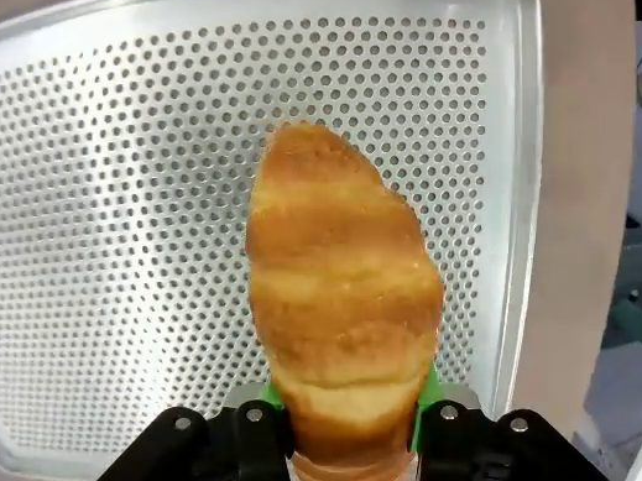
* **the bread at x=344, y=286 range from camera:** 0.100 meters
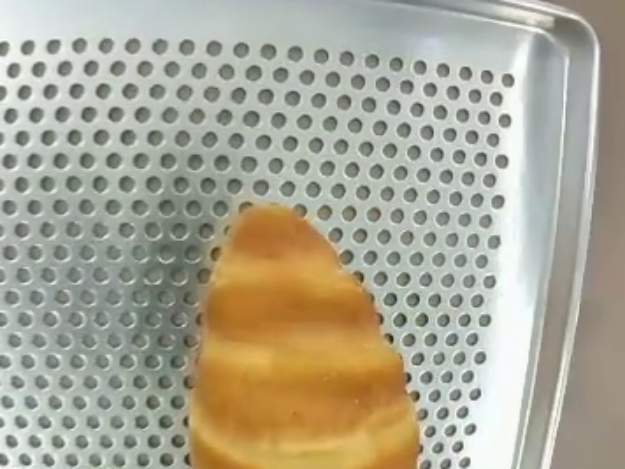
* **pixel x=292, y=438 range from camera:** 0.156 meters
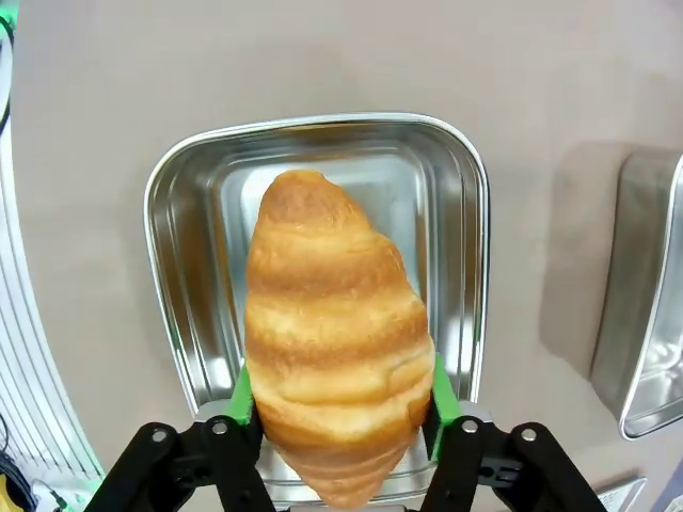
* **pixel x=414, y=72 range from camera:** 0.170 meters
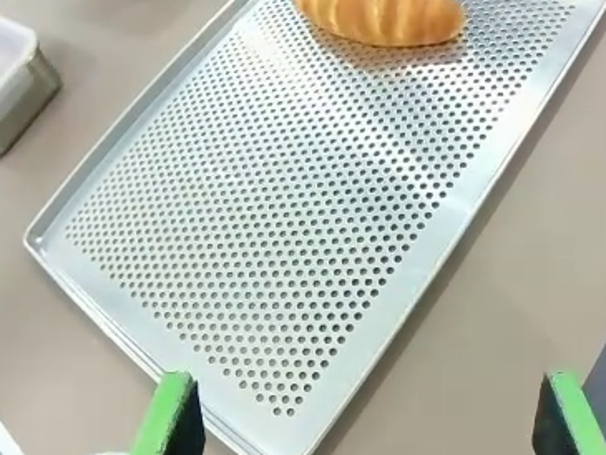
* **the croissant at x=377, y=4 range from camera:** 0.403 meters
